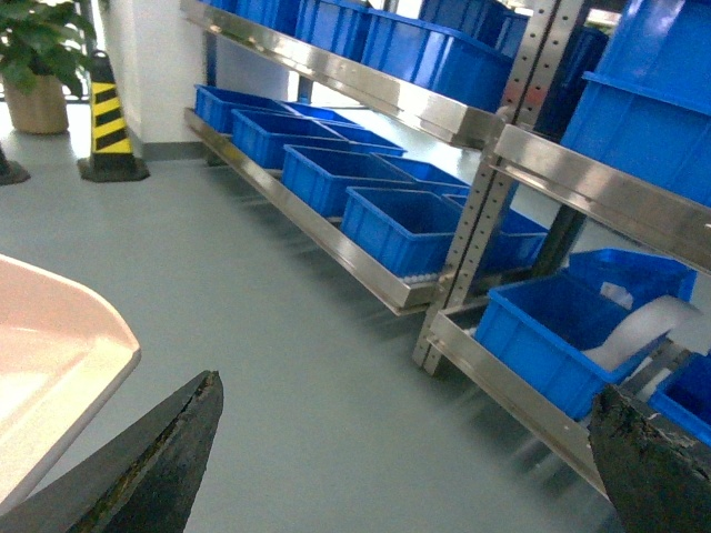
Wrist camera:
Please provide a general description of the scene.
The photo shows an indoor storage area with metal racks holding many blue bins along the right side. A striped cone and a potted plant stand at the upper left, and a pale, curved object is partly visible at the left edge. Two dark gripper fingers extend into the view from the bottom.
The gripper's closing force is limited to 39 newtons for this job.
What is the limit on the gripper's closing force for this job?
39 newtons
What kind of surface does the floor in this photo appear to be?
The floor is a smooth, plain grey surface.
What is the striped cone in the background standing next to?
The striped cone is standing next to a potted plant.
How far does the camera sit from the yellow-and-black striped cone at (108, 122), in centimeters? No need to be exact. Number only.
236
